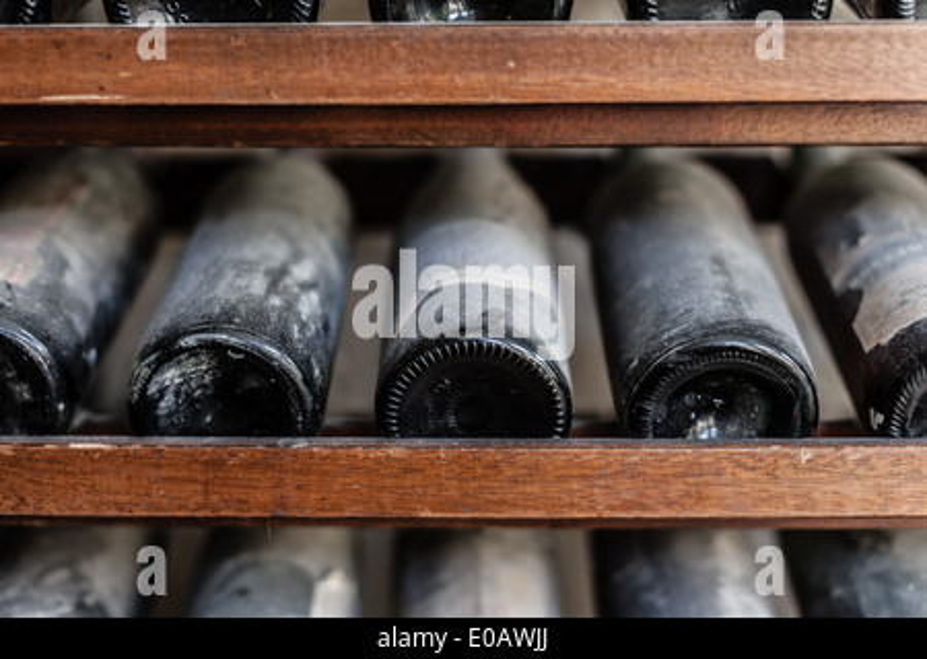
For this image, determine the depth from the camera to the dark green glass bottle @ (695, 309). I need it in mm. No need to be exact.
584
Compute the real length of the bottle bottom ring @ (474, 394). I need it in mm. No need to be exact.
77
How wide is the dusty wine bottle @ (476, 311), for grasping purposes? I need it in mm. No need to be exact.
70
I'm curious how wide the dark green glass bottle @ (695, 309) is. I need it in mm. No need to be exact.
75
